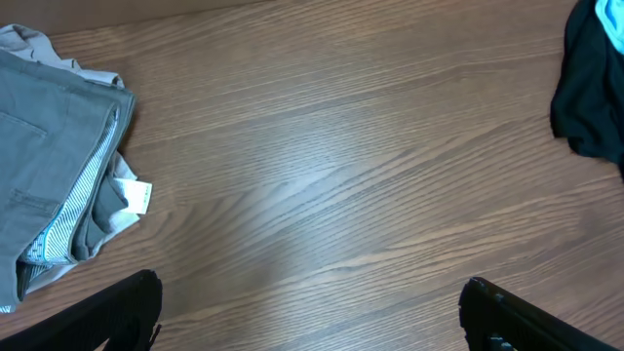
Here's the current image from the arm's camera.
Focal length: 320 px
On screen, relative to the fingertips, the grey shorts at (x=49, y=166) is higher.
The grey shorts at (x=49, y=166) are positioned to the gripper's left.
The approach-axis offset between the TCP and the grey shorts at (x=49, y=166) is 8.0in.
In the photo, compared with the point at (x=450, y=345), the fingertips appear higher.
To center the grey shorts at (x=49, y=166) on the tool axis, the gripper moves 10.0in to the left and 2.1in down.
